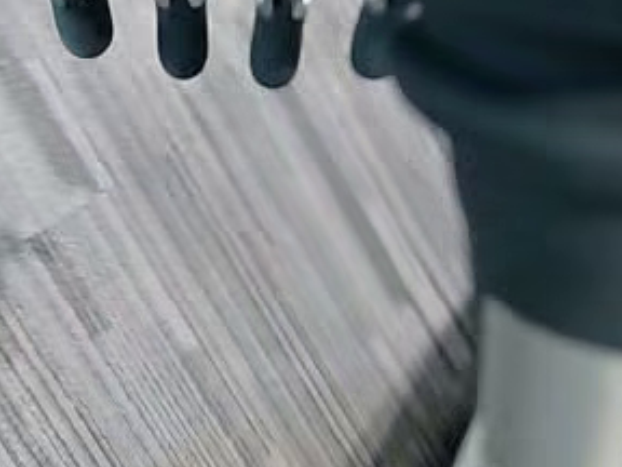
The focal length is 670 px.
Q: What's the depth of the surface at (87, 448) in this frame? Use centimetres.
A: 59.3 centimetres
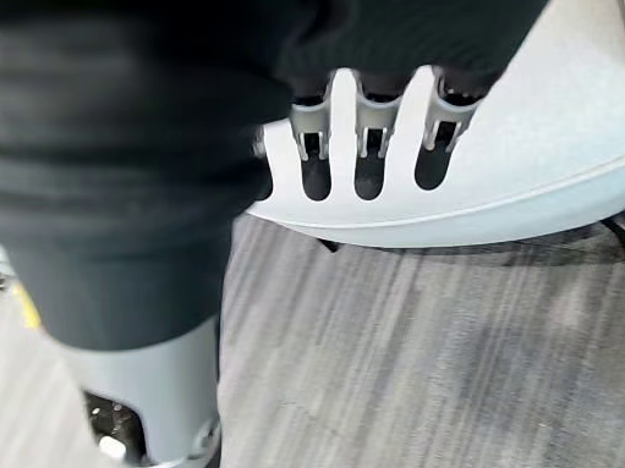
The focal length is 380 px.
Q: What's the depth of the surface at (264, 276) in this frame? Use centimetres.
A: 100.4 centimetres
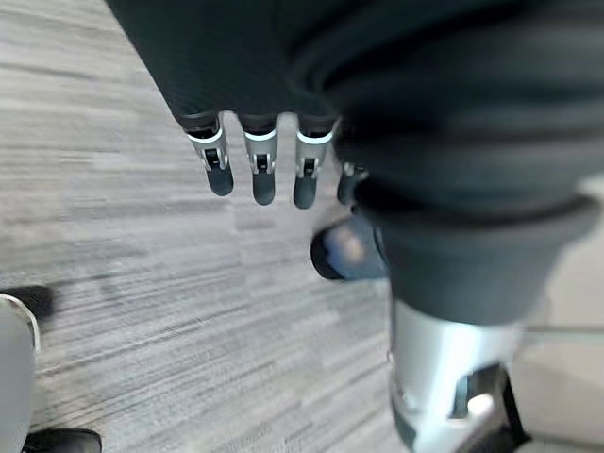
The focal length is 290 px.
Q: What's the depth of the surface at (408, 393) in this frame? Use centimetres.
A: 8.9 centimetres
